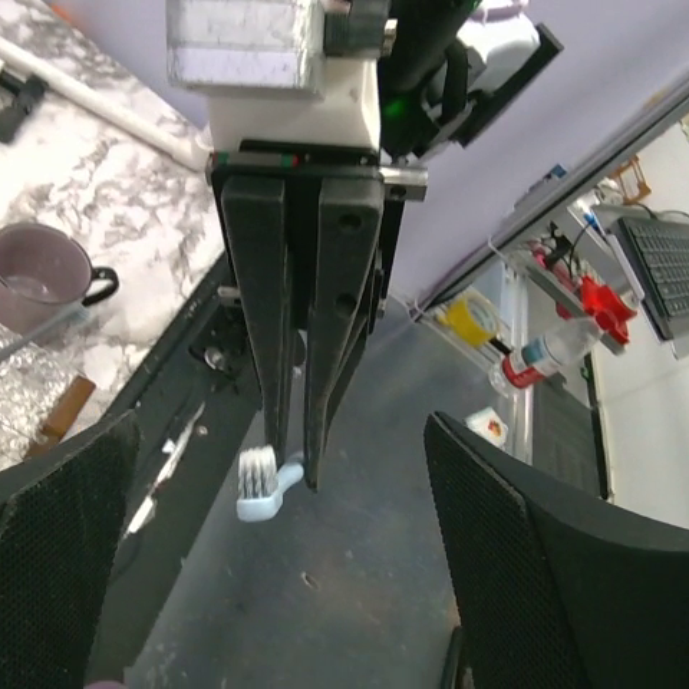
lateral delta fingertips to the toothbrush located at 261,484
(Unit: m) left by 0.004
